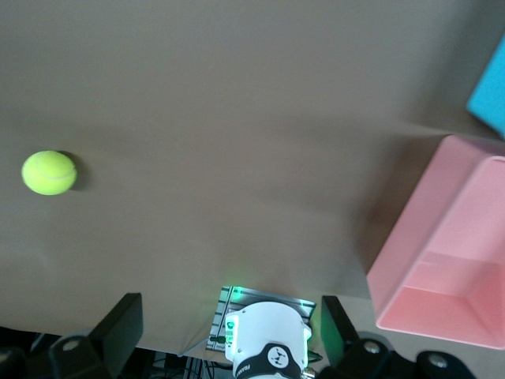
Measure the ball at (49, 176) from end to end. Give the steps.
True size: about 6.5 cm
Edges: (49, 151), (49, 195)
Apparent size = 195 - 151 = 44 px
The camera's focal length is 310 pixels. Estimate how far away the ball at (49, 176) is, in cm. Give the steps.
Depth = focal length * true size / apparent size = 310 * 6.5 / 44 = 45.8 cm
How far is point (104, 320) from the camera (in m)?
0.122
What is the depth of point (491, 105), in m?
0.364
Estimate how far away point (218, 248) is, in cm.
54.9
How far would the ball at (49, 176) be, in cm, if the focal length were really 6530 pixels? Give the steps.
Depth = focal length * true size / apparent size = 6530 * 6.5 / 44 = 964.7 cm
